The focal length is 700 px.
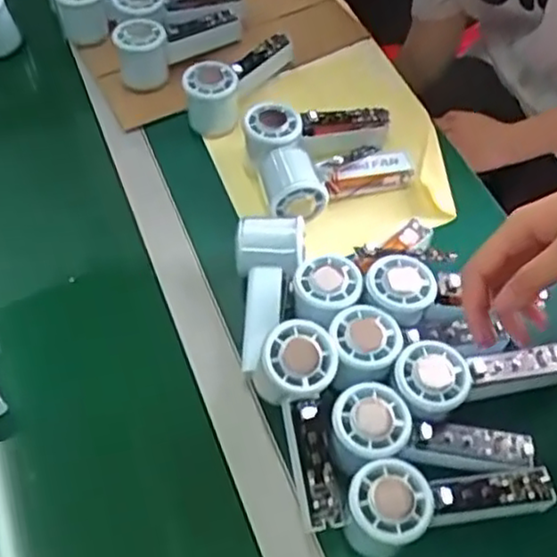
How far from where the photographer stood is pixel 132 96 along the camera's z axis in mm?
790

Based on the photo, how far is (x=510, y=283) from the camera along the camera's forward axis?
0.40m

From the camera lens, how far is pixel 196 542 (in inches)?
35.13

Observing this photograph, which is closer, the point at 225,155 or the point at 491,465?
the point at 491,465

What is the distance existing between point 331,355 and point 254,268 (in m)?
0.12

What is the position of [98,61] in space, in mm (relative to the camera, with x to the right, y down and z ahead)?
(-211, -254, 827)

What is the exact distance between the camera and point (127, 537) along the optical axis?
85.3 centimetres

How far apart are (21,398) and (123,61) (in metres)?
0.37

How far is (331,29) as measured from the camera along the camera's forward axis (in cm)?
89.3

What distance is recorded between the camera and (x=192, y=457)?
872mm

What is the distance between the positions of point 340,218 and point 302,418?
24.2 centimetres

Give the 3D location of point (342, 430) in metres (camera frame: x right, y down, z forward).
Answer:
(0.047, 0.110, 0.504)

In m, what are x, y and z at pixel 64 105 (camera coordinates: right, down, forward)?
(-0.244, -0.197, 0.802)

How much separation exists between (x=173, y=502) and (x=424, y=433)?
46.5 centimetres

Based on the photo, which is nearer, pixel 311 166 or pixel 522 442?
pixel 522 442

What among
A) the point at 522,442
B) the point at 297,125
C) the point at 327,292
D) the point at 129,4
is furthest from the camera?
the point at 129,4

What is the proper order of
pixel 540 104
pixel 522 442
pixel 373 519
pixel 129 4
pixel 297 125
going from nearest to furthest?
pixel 373 519
pixel 522 442
pixel 297 125
pixel 129 4
pixel 540 104

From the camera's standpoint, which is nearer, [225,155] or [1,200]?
[225,155]

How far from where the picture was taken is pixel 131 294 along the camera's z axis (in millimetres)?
714

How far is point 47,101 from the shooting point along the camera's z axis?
0.81 metres

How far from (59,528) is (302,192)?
492 millimetres

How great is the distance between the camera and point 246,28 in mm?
824

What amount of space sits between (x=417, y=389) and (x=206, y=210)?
1.156ft
